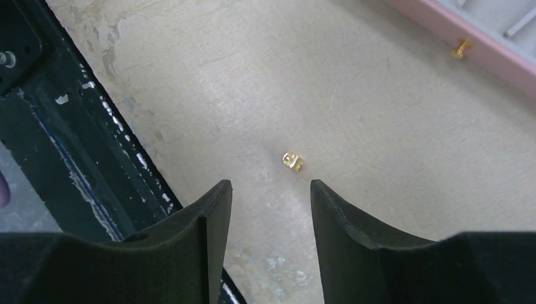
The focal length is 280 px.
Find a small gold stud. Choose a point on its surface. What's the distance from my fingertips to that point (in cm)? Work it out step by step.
Where the fingertips would meet: pixel (270, 184), depth ≈ 15.0 cm
Small gold stud: pixel (292, 161), depth ≈ 19.4 cm
Ahead = object depth − fingertip depth = 19.4 − 15.0 = 4.4 cm
Right of the fingertips ≈ 1.6 cm
Down from the fingertips ≈ -1.1 cm
Total distance = √(ahead² + right² + down²) = √(4.4² + 1.6² + (-1.1)²) = 4.8 cm
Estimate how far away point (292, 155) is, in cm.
19.5
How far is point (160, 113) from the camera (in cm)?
21.3
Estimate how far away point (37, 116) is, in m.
0.233
